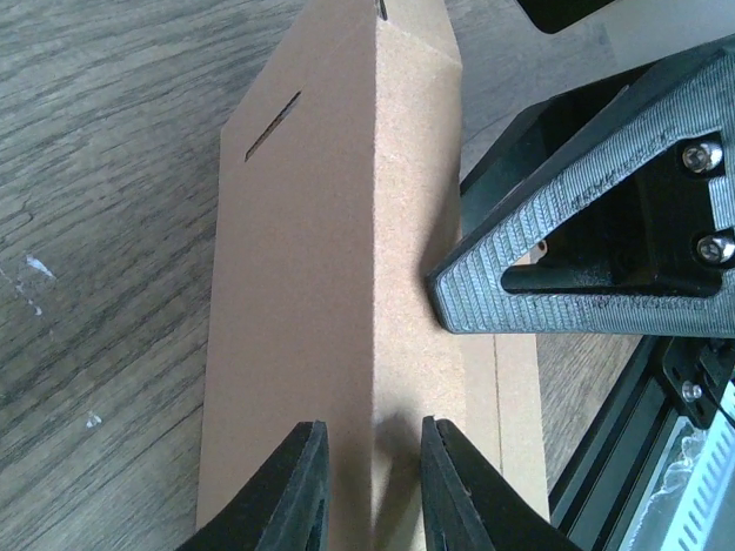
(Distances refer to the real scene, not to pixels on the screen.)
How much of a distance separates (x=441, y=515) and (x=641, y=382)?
321 mm

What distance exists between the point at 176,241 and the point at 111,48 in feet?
0.307

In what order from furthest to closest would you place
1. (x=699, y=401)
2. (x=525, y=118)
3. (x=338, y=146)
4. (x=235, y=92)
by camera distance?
(x=699, y=401) → (x=235, y=92) → (x=525, y=118) → (x=338, y=146)

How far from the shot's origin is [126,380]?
0.185 meters

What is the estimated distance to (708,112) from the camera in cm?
9.0

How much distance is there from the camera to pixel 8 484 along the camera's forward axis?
0.162m

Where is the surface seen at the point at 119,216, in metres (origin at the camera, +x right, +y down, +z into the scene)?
(-0.106, -0.025, 0.196)

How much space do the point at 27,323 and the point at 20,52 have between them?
114mm

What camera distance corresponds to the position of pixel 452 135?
0.122m

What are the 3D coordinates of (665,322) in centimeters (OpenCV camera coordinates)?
(6.7, 1.1, 10.2)

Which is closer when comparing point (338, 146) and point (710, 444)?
point (338, 146)

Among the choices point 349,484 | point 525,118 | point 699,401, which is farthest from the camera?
point 699,401

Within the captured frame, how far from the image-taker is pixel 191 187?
212mm

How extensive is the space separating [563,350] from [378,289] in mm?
245

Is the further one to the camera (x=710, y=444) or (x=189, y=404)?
(x=710, y=444)

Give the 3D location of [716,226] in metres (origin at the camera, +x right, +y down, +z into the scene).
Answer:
(0.076, -0.011, 0.098)

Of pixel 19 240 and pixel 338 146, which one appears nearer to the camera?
pixel 338 146

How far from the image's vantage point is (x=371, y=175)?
10.4 cm

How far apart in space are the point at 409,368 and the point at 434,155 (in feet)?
0.176

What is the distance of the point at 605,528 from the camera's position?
0.282 metres

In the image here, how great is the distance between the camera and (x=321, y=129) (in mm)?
128

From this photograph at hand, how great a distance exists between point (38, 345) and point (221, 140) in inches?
4.61

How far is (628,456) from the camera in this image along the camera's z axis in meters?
0.306
